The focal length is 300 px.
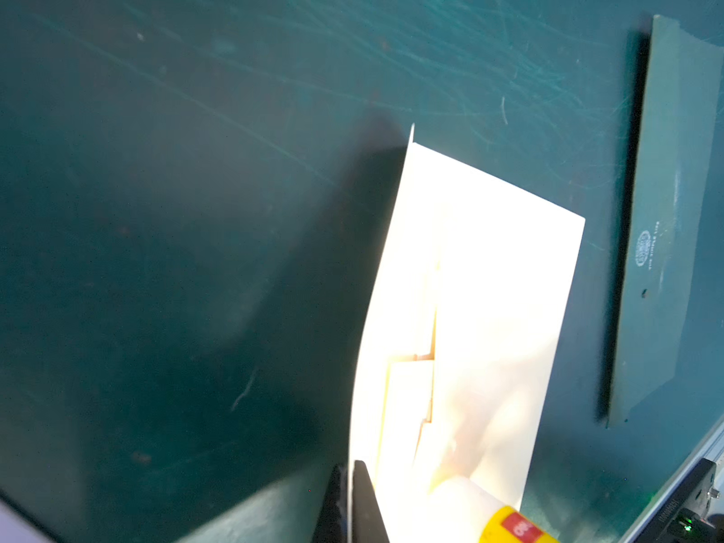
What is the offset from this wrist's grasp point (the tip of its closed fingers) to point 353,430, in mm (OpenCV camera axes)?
(1, -2, 14)

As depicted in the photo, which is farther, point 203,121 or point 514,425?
point 514,425

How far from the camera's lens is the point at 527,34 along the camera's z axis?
124 mm

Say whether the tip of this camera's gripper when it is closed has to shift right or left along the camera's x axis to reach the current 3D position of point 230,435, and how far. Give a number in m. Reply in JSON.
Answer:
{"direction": "left", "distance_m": 0.035}

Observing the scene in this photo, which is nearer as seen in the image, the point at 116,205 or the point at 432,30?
the point at 116,205

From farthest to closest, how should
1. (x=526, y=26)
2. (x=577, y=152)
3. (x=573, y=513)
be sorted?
(x=573, y=513) → (x=577, y=152) → (x=526, y=26)

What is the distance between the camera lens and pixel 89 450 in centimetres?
7.0

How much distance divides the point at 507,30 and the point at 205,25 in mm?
105

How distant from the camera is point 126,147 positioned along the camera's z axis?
0.068 meters

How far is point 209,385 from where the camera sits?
0.082 m

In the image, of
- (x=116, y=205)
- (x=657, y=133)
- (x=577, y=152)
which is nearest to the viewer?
(x=116, y=205)

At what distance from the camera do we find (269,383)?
90 mm

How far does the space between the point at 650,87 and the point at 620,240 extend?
0.073 metres

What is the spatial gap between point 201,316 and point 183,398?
0.022m

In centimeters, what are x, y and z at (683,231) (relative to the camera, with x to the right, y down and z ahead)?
(22.5, -2.6, 22.5)

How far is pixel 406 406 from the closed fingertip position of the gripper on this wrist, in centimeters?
3.1

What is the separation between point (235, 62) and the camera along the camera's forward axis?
3.00 inches

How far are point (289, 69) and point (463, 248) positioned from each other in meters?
0.081

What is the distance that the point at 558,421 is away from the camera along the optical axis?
6.98 inches

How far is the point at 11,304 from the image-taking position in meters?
0.061

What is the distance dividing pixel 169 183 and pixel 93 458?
6.6 centimetres

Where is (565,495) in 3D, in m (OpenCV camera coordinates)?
(0.133, 0.137, 0.196)

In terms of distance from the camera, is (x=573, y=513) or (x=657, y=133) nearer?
(x=657, y=133)

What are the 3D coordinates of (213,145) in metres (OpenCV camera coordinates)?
(-0.037, -0.029, 0.076)

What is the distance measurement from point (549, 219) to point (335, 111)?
110mm

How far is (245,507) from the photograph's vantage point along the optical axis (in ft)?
0.298

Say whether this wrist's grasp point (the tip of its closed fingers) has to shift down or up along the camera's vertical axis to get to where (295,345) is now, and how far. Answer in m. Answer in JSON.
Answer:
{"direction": "up", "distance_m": 0.034}
